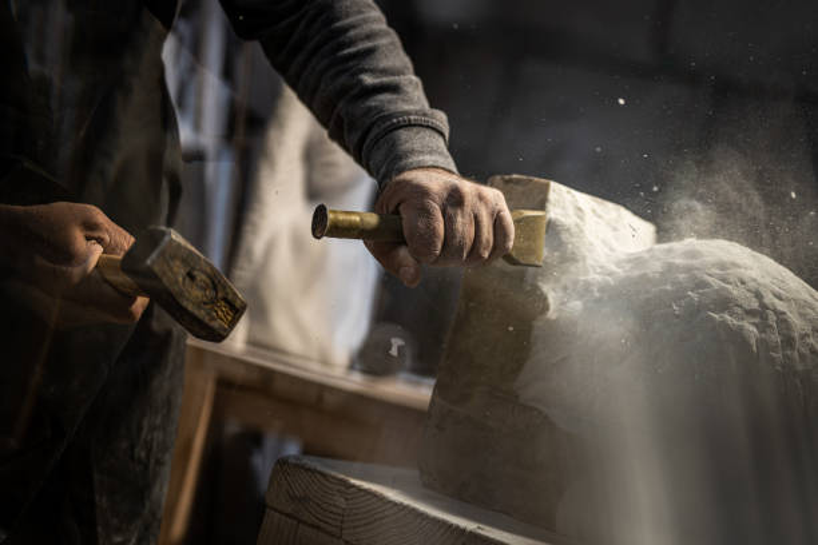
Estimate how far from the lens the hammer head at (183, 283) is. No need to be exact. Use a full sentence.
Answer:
The z-distance from the camera to the hammer head at (183, 283) is 0.62 metres.
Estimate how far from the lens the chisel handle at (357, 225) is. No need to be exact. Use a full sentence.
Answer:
The z-distance from the camera to the chisel handle at (357, 225) is 0.75 metres.
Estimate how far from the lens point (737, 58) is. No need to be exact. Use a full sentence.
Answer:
The z-distance from the camera to point (737, 58) is 0.86 metres.
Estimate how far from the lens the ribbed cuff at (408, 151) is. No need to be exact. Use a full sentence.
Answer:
The z-distance from the camera to the ribbed cuff at (408, 151) is 0.82 metres.
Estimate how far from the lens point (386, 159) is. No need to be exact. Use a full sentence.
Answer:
The z-distance from the camera to point (386, 159) is 0.84 metres.
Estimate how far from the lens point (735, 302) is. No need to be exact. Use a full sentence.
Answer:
The z-distance from the camera to point (735, 302) is 0.74 metres.
